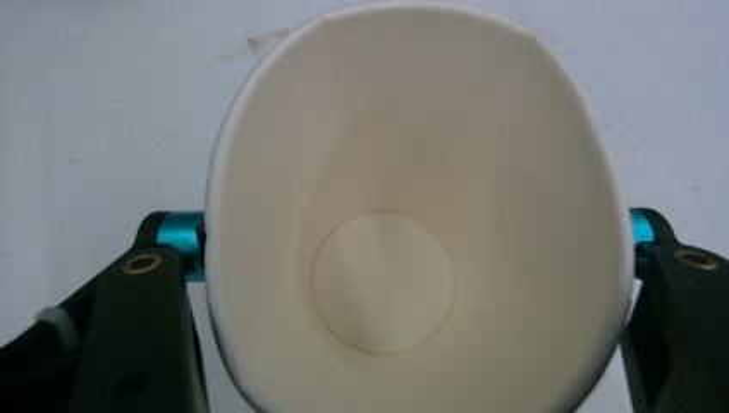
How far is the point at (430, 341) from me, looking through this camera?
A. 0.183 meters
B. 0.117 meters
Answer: B
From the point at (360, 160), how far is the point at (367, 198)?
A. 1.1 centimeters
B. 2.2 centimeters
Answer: B
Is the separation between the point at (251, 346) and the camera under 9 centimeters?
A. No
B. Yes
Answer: B
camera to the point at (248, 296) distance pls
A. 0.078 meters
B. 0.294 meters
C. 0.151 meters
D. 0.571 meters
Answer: A
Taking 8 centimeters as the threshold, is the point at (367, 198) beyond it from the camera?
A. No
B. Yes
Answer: B
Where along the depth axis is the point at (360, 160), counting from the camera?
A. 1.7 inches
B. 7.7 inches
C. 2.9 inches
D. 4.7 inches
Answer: D
